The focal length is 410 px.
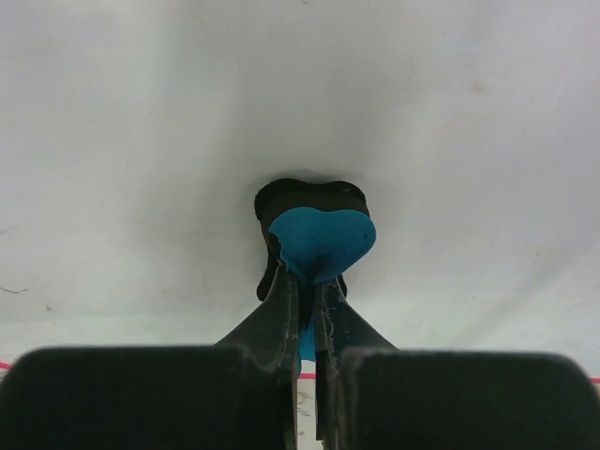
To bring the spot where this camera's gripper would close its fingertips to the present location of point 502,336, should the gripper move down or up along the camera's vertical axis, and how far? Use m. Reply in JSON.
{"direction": "down", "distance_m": 0.037}

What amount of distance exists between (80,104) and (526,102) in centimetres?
12.7

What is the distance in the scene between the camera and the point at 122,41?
107 millimetres

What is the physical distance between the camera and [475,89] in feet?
0.357

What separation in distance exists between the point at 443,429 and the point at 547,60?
106 millimetres

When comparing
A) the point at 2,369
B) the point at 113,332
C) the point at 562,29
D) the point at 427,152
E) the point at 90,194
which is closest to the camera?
the point at 562,29

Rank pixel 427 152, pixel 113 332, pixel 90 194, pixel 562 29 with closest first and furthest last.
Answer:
1. pixel 562 29
2. pixel 427 152
3. pixel 90 194
4. pixel 113 332

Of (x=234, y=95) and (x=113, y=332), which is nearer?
(x=234, y=95)

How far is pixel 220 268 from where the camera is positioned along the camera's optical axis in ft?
0.556

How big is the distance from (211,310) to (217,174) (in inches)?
3.21

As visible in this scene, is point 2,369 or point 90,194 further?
point 2,369

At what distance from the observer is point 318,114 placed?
117mm

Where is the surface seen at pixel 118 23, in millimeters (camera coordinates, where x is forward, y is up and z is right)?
(103, 51, -46)

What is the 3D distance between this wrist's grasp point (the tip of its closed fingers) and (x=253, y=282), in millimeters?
36

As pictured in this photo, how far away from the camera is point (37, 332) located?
0.704 ft

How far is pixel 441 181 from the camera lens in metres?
0.131

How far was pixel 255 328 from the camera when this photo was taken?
0.292ft

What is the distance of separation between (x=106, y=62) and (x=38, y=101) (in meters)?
0.027

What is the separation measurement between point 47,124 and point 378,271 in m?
0.128

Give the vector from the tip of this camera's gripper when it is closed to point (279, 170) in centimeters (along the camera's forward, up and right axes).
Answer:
(-1.7, 3.7, -1.0)

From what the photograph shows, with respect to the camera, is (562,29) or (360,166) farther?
(360,166)

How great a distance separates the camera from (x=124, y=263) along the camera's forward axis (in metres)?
0.171

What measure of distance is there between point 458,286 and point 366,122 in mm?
93

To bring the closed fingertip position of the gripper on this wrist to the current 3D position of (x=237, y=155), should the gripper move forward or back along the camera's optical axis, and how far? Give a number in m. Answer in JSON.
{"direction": "back", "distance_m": 0.020}

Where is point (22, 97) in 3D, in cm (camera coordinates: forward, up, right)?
(12.0, 3.7, -8.0)

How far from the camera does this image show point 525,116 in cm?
11.3

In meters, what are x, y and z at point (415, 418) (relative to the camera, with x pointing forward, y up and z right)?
(0.031, -0.015, 0.009)
